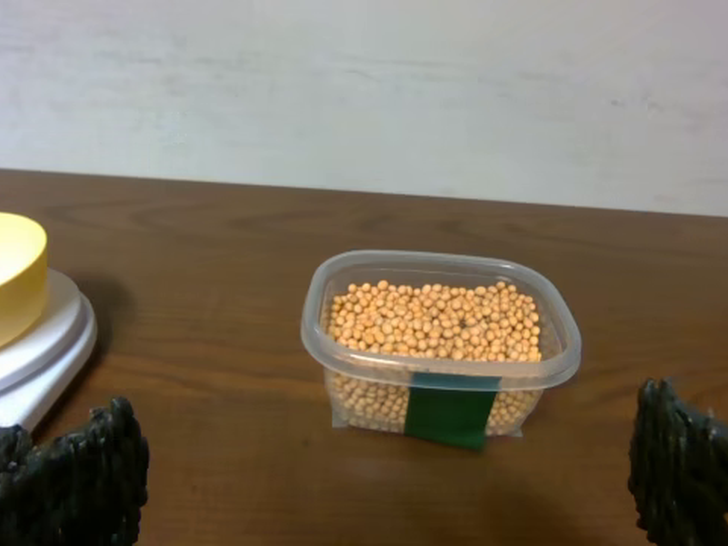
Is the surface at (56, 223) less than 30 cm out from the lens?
No.
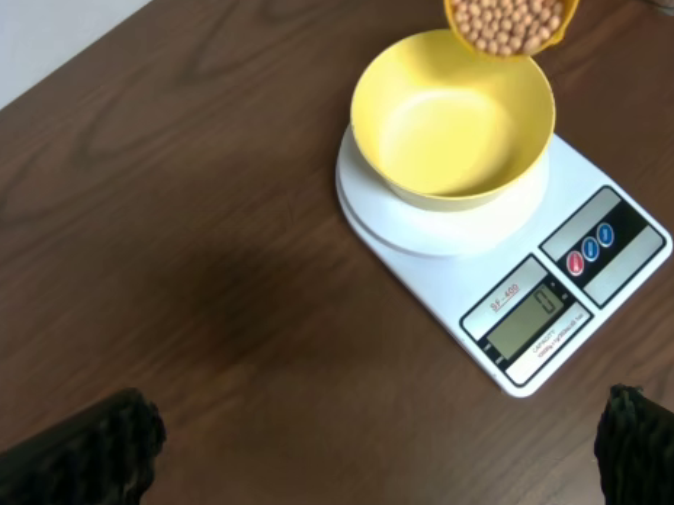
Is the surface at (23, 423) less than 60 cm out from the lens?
Yes.
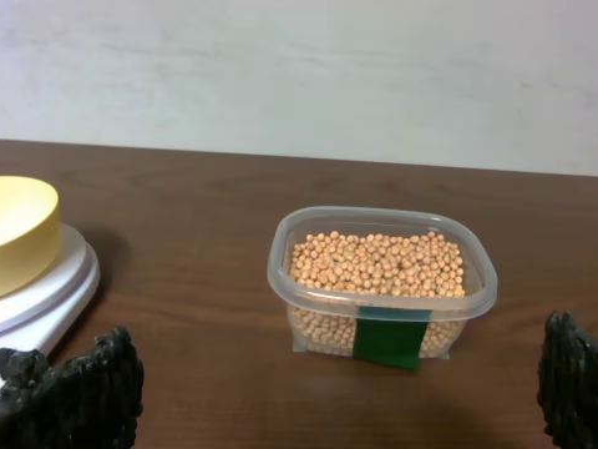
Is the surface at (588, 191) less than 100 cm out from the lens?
Yes.
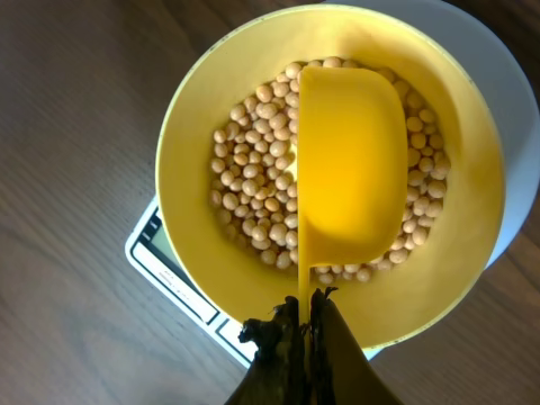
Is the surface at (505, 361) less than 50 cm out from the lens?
Yes.
